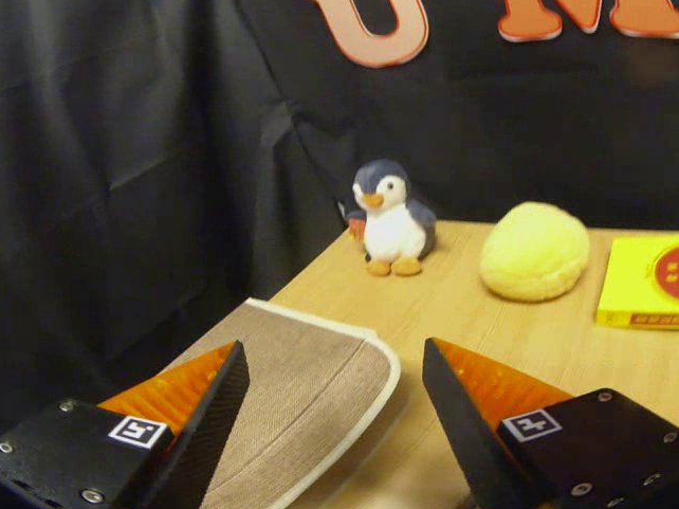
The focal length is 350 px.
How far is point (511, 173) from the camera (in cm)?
68.1
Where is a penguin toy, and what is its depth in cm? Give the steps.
Position in the image: (398, 229)
Opposite edges: (364, 223), (432, 210)
Span in the image = √((432 - 364)² + (223 - 210)²) = 69 px
Physical span ≈ 12.9 cm
Depth = focal length · physical span / span in the image = 350 · 12.9 / 69 = 65.4 cm
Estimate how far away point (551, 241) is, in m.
0.42
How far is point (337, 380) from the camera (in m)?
0.25
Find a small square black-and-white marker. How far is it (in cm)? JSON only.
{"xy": [534, 424], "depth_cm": 6.1}
